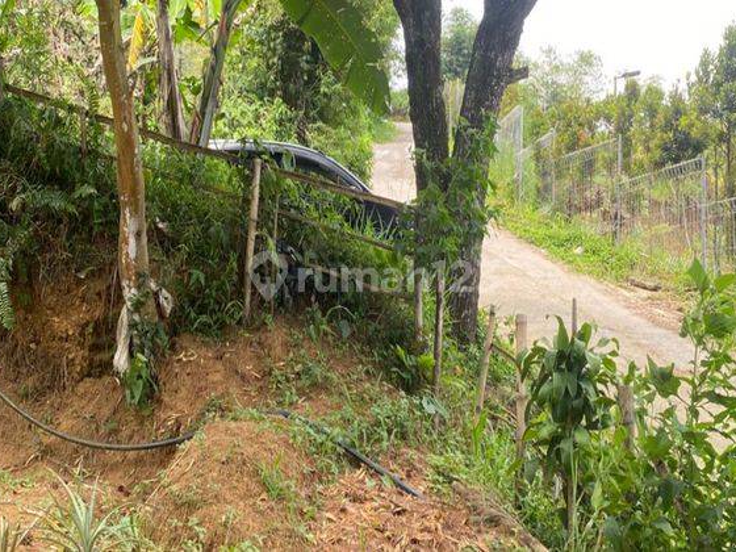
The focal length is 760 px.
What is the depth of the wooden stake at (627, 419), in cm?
341.8
